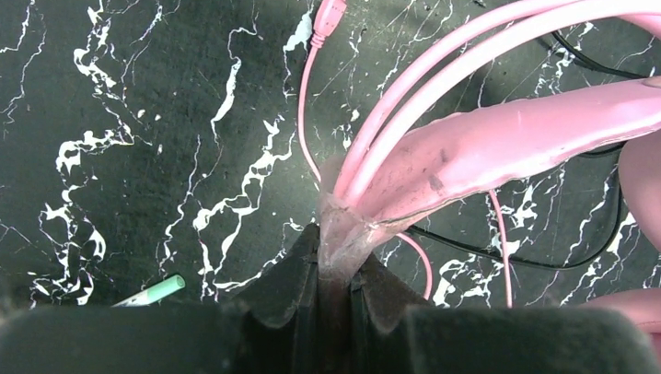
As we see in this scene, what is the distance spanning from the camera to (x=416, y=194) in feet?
0.326

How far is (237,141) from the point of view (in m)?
0.300

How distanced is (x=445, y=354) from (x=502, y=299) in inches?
15.00

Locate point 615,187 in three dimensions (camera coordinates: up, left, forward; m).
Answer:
(0.000, -0.242, 0.329)

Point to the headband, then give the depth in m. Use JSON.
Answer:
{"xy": [527, 138], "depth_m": 0.101}

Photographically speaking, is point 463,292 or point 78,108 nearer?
point 78,108

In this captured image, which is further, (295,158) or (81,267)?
(81,267)

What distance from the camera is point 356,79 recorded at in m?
0.287

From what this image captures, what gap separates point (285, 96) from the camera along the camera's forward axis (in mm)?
289

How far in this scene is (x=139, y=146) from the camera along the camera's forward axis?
0.299 metres

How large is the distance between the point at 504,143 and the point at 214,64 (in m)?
0.230

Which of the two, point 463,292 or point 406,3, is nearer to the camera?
point 406,3

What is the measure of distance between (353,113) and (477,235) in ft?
0.500

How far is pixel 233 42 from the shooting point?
274 mm

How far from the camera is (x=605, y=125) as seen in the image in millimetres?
101

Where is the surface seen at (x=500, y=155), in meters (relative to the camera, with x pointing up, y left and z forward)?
(0.008, -0.043, 0.099)

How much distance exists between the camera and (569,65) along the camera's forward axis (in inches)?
11.39

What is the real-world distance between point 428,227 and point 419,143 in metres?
0.237
